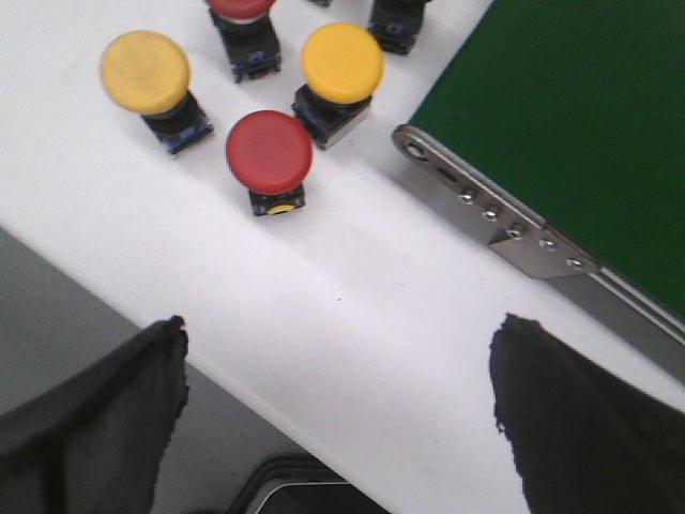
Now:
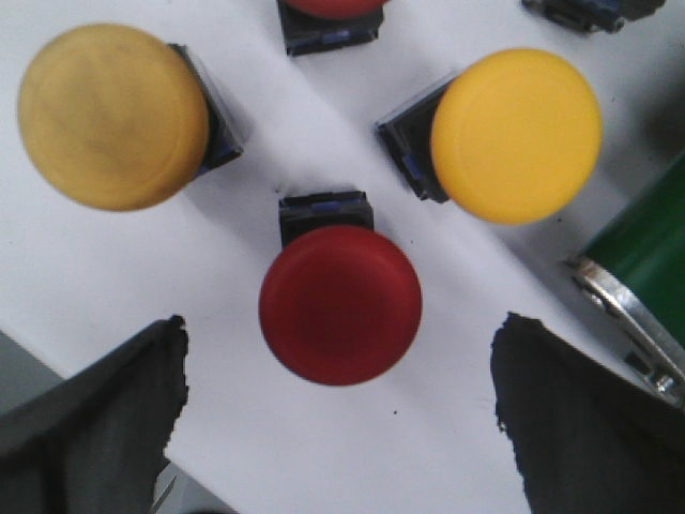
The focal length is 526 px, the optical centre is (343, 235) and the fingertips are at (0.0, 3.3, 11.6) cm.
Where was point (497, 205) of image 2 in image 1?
[337, 89]
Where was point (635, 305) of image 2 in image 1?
[429, 139]
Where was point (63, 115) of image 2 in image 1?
[122, 67]
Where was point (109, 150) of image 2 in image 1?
[144, 80]
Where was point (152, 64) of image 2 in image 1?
[162, 42]
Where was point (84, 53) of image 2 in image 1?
[130, 41]
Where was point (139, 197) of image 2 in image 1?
[159, 101]
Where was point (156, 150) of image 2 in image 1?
[166, 79]
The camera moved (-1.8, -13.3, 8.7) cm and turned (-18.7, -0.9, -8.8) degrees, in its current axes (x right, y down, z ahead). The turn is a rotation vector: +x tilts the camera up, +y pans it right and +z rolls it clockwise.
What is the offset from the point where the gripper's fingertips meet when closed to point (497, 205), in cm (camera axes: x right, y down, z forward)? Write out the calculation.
Same point in image 1: (337, 89)
Lens distortion: small
Without the rotation = (337, 89) rotated by (18.7, 0.9, 8.8) degrees = (386, -120)
Parallax in y = -120 - 205 = -325 px
Pixels from centre = -120 - 235 = -355 px
Depth = (focal length × move down - pixels from centre × move ahead) / parallax = (526 × (-13.3) - (-355) × 8.7) / (-325) = (-6995.8 - (-3088.5)) / (-325) = -3907.3 / (-325) = 12.0 cm
Right of the camera = (x - centre x) × depth / focal length = (497 - 343) × 12.0 / 526 = 3.5 cm
Down from the camera = (y - centre y) × depth / focal length = (205 - 235) × 12.0 / 526 = -0.7 cm
Offset = (right, down, depth) - fingertips = (3.5, -0.7, 12.0) - (0.0, 3.3, 11.6) = (3.5, -4.0, 0.4) cm
If I closed now, would that point be between the fingertips? no
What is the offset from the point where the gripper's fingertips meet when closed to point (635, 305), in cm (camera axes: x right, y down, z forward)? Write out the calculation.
Same point in image 1: (429, 139)
Lens distortion: small
Without the rotation = (429, 139) rotated by (18.7, 0.9, 8.8) degrees = (478, -39)
Parallax in y = -39 - 305 = -344 px
Pixels from centre = -39 - 235 = -274 px
Depth = (focal length × move down - pixels from centre × move ahead) / parallax = (526 × (-13.3) - (-274) × 8.7) / (-344) = (-6995.8 - (-2383.8)) / (-344) = -4612 / (-344) = 13.4 cm
Right of the camera = (x - centre x) × depth / focal length = (635 - 343) × 13.4 / 526 = 7.4 cm
Down from the camera = (y - centre y) × depth / focal length = (305 - 235) × 13.4 / 526 = 1.8 cm
Offset = (right, down, depth) - fingertips = (7.4, 1.8, 13.4) - (0.0, 3.3, 11.6) = (7.4, -1.5, 1.8) cm
If I closed now, would that point be between the fingertips? no
